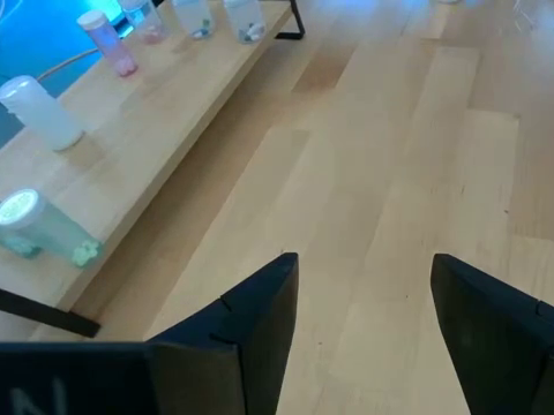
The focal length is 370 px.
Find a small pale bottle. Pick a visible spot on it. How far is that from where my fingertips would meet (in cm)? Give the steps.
Where the fingertips would meet: pixel (365, 276), depth: about 11.0 cm
Small pale bottle: pixel (25, 214), depth: about 22.0 cm
Forward = object depth - fingertip depth = 22.0 - 11.0 = 11.0 cm
Right of the fingertips: about -19.2 cm
Down from the fingertips: about -1.7 cm
Distance = sqrt(forward^2 + right^2 + down^2) = sqrt(11.0^2 + (-19.2)^2 + (-1.7)^2) = 22.2 cm
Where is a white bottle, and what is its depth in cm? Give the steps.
Position in the image: (23, 97)
Edge pixels: (26, 126), (53, 98)
Size in the image = sqrt((53 - 26)^2 + (126 - 98)^2) = 39 px
Real size: about 3.4 cm
Distance from the camera = focal length * real size / size in the image = 370 * 3.4 / 39 = 32.3 cm
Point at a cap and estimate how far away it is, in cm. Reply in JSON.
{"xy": [92, 19], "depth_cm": 35.9}
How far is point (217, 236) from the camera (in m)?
0.318
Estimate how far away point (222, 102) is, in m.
0.367
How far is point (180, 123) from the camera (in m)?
0.344
